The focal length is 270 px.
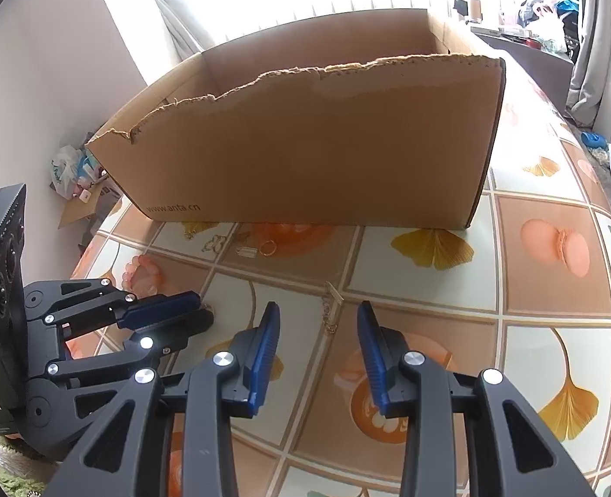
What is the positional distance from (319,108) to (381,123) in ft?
0.092

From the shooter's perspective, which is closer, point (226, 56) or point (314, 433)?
point (314, 433)

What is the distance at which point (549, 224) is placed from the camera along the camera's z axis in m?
0.128

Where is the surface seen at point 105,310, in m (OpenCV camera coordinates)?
(-0.126, 0.039, 0.129)

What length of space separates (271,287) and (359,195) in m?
0.078

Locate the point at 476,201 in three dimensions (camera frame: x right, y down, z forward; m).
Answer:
(0.096, -0.026, 0.127)

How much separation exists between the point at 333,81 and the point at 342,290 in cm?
11.1

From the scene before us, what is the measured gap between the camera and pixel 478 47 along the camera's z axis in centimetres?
7.7

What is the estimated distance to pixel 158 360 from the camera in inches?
4.84

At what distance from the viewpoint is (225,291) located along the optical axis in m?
0.175

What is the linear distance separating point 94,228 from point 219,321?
3.381ft

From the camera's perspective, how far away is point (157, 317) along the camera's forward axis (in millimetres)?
146

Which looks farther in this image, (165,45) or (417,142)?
(165,45)

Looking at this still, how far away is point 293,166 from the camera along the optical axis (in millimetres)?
142

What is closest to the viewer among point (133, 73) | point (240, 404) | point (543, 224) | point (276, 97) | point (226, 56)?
point (240, 404)

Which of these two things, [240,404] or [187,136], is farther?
[187,136]

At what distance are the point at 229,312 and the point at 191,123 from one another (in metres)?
0.117

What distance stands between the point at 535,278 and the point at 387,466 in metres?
0.135

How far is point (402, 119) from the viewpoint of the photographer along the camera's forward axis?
0.100 metres

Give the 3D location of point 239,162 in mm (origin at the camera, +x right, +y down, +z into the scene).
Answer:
(-39, -50, 147)

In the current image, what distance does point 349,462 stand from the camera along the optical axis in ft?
0.321

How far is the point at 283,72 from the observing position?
9.4 centimetres

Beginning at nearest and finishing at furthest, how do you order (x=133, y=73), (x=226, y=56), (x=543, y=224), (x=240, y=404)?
1. (x=240, y=404)
2. (x=543, y=224)
3. (x=226, y=56)
4. (x=133, y=73)
